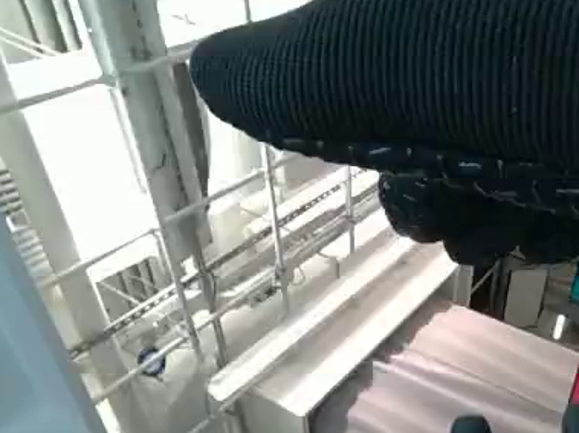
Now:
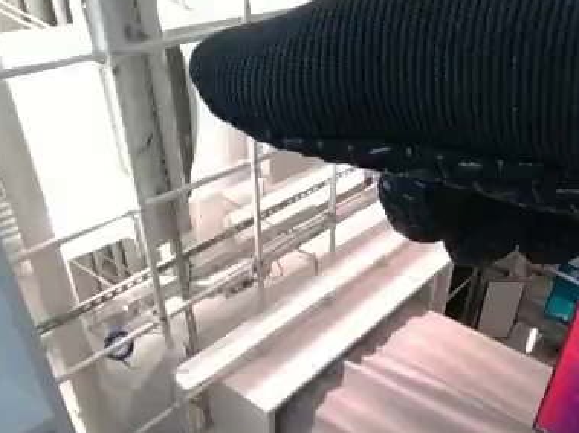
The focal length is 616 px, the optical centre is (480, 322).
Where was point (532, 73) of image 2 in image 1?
moved
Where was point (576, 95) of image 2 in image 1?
on the gripper
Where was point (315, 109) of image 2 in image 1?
on the gripper
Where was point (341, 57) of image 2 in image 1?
on the gripper
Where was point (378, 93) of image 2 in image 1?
on the gripper
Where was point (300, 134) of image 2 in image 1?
on the gripper
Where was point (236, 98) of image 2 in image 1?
on the gripper
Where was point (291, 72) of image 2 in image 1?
on the gripper
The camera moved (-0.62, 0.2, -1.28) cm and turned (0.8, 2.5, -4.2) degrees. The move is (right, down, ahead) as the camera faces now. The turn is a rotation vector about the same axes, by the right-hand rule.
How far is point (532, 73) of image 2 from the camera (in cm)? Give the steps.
Match in image 1: it moved, so can't triangulate
Estimated depth ≈ 6.6 cm
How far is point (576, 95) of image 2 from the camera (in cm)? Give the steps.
Match in image 1: it moves with the camera, so can't triangulate
Estimated depth ≈ 6.5 cm
